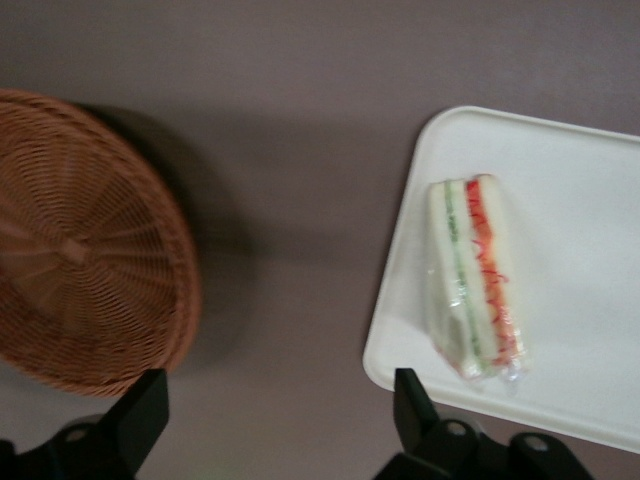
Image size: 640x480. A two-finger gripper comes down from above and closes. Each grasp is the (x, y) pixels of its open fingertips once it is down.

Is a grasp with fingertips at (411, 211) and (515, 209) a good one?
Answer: No

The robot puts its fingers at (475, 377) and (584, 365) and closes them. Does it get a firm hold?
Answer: No

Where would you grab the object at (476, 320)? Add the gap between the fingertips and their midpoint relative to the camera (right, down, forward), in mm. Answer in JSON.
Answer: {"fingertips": [[420, 298], [540, 293]], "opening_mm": 83, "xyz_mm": [113, 37, 281]}

